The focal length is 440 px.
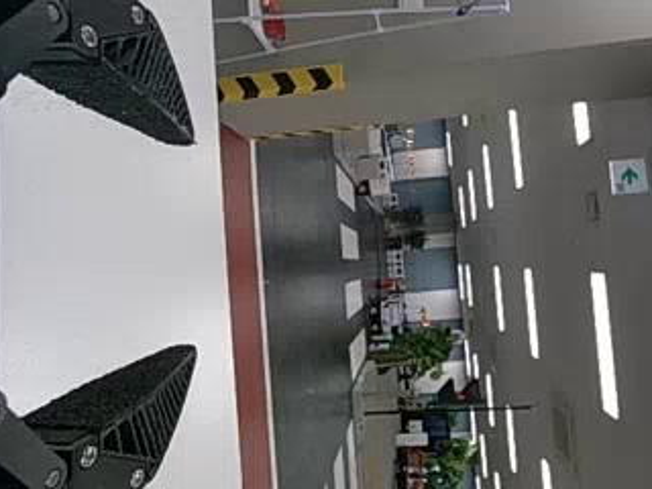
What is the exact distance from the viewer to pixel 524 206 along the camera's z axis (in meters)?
6.03

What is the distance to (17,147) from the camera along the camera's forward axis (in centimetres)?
35.6

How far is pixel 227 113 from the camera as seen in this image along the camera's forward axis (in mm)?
2568

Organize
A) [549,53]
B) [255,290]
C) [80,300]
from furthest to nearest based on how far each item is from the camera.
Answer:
1. [255,290]
2. [549,53]
3. [80,300]

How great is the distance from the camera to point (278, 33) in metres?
2.06

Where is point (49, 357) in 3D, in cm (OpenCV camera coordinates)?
(-21.6, 8.9, 36.7)

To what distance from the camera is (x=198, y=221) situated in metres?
0.60

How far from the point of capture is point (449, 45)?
205.9 centimetres

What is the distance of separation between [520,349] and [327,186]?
4095 mm

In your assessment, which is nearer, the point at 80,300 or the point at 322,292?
the point at 80,300

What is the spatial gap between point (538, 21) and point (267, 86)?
1.34 metres

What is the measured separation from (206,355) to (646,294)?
3364 millimetres

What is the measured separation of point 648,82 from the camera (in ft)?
7.68

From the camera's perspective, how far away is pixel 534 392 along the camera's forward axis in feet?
20.30

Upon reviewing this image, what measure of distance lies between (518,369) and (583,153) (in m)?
4.57

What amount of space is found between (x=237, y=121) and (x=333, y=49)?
802mm

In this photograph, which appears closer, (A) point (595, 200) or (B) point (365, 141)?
(A) point (595, 200)

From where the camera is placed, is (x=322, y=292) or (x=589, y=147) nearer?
(x=589, y=147)

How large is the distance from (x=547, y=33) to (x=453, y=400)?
551.1 centimetres

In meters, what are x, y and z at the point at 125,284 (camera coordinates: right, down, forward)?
(-0.198, 0.040, 0.457)

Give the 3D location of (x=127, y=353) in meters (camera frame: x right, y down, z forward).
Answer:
(-0.193, 0.107, 0.449)

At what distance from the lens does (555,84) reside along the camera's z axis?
91.96 inches

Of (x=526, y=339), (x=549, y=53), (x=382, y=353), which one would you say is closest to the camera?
(x=549, y=53)
